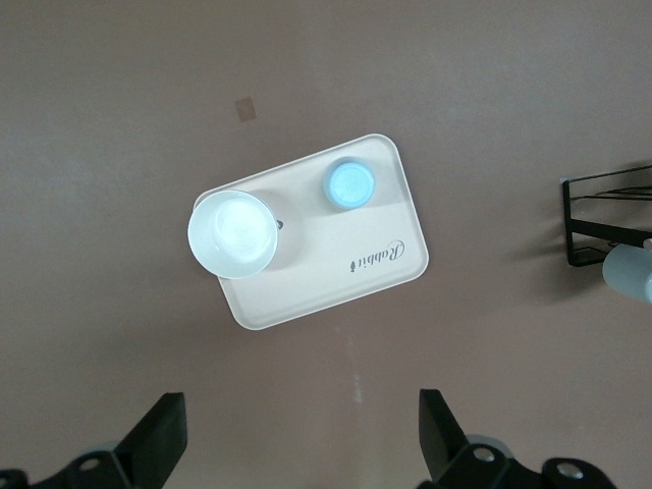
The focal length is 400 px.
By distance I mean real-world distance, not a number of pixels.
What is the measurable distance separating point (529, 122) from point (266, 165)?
378 mm

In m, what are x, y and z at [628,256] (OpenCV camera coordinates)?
(0.372, 0.009, 0.487)

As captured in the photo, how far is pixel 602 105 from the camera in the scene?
1.811ft

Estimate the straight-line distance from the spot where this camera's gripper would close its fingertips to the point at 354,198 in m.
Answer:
0.35

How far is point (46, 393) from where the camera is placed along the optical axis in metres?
0.63

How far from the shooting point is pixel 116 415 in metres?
0.64

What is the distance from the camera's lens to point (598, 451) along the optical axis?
66.0 cm

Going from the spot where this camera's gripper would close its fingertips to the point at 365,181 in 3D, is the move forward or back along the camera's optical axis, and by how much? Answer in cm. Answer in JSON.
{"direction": "forward", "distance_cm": 32.4}

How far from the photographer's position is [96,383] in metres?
0.63

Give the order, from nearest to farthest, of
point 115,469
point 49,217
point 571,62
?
point 115,469 → point 571,62 → point 49,217

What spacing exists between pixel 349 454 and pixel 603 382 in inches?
16.95

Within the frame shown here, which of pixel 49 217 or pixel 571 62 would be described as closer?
pixel 571 62

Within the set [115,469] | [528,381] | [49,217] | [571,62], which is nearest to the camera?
[115,469]

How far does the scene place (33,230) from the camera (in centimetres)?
57.9

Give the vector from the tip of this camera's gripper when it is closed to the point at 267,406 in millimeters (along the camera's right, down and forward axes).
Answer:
(-90, 194, 474)

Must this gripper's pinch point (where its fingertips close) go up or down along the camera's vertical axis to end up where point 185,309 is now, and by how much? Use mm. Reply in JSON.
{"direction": "down", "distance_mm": 30}

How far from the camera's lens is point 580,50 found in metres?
0.54

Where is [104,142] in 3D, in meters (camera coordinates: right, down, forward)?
(-0.319, -0.152, 0.556)

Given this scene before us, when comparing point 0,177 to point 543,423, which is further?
point 543,423

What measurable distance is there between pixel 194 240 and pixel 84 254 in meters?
0.19

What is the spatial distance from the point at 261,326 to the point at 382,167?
11.85 inches

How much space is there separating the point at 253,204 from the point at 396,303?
261 mm

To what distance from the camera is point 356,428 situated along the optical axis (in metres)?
0.65

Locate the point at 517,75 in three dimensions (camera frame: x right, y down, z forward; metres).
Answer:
(0.261, -0.240, 0.543)

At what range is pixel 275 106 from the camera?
54.9cm

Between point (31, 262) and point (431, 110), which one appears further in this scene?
point (31, 262)
